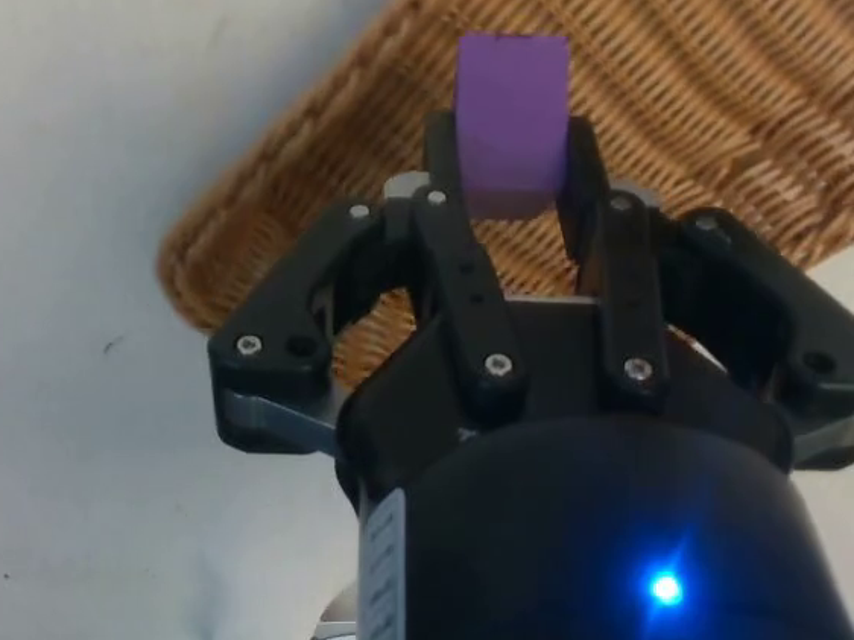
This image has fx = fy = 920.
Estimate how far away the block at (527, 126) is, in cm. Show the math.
Real span ~ 2.6 cm
Edges: (456, 126), (567, 126)
Apparent span = 567 - 456 = 111 px
Depth = focal length * real span / apparent span = 920 * 2.6 / 111 = 21.5 cm
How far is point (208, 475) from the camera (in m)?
0.514
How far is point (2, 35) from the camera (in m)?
0.353
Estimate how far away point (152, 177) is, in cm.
39.2
